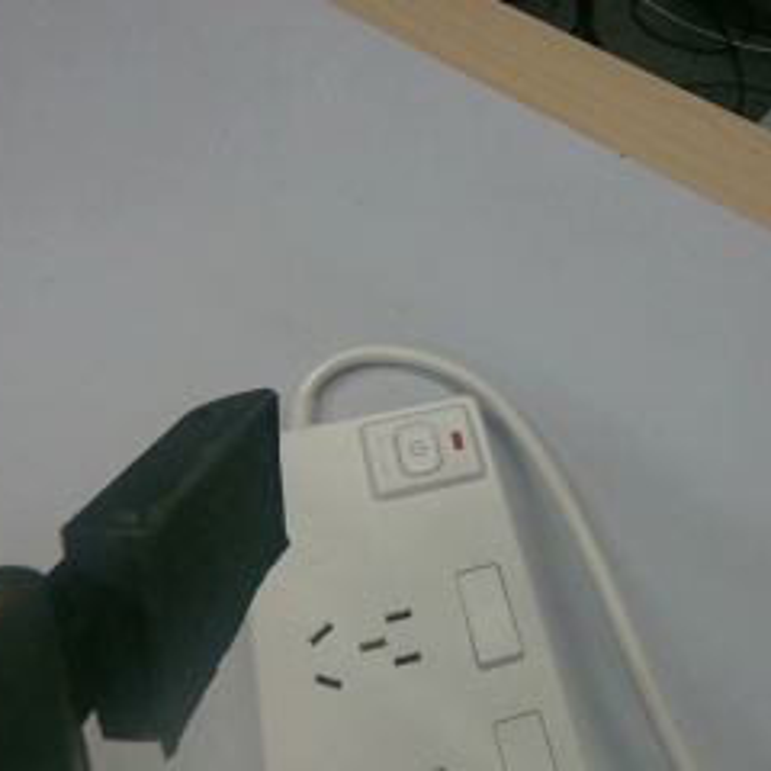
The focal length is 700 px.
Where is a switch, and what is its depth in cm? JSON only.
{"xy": [496, 634], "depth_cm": 20.4}
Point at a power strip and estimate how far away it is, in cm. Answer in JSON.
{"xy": [399, 640], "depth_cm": 20.4}
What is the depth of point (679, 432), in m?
0.272
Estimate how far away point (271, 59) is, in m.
0.373
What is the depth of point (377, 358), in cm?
27.5
